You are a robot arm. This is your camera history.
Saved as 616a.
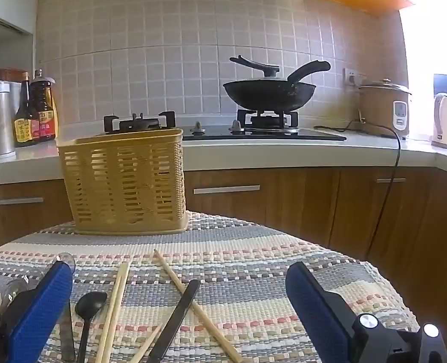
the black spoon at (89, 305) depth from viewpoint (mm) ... 217
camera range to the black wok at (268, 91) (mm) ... 724
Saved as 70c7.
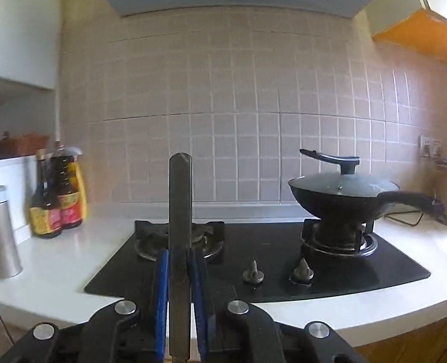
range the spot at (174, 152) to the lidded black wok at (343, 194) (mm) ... 565
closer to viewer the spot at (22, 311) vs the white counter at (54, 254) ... spot at (22, 311)
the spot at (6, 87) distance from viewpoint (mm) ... 606
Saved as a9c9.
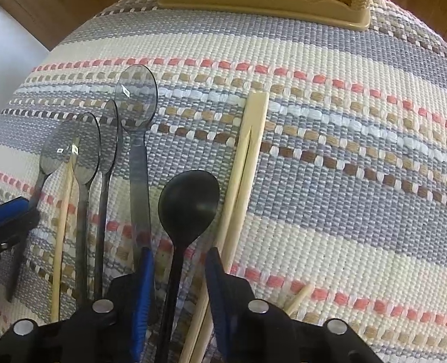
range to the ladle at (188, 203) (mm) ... 132
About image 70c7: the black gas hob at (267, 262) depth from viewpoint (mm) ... 541
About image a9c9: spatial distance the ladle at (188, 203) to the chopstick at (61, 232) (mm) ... 98
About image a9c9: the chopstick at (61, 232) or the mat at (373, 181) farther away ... chopstick
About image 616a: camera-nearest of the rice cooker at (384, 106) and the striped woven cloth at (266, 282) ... striped woven cloth
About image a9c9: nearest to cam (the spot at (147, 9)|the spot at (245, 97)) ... spot at (245, 97)
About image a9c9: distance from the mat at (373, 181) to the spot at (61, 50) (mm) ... 294
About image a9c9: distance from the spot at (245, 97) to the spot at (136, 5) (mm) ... 159
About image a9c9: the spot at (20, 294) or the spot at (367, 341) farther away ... spot at (20, 294)
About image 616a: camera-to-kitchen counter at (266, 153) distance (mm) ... 540
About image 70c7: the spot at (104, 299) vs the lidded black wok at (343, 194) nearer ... spot at (104, 299)
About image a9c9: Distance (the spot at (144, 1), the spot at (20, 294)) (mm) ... 285
